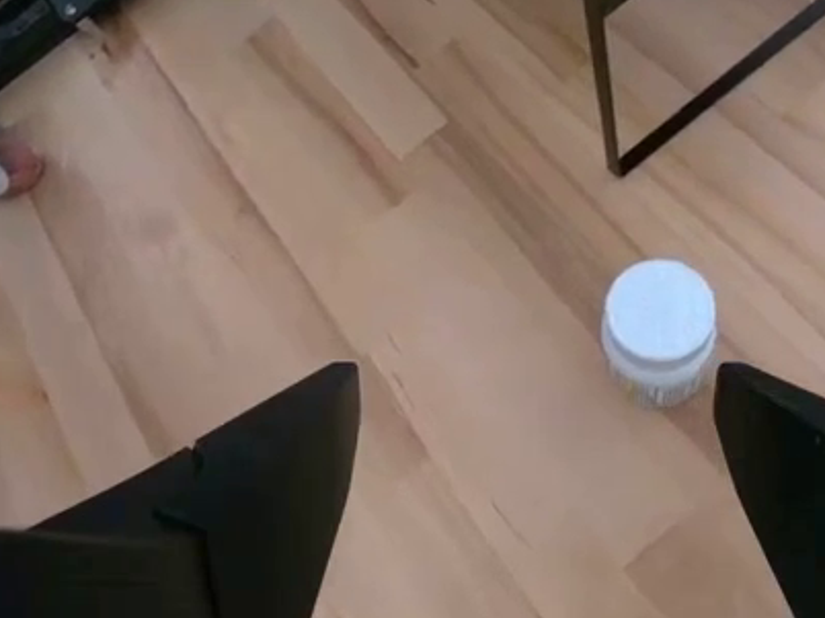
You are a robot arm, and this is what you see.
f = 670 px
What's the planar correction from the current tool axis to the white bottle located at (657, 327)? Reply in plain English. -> The in-plane displacement from the gripper axis to the white bottle located at (657, 327) amounts to 0.060 m to the right and 0.059 m down.
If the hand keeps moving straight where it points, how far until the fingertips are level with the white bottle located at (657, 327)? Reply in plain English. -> The axial distance from the jaws to the white bottle located at (657, 327) is 0.147 m.
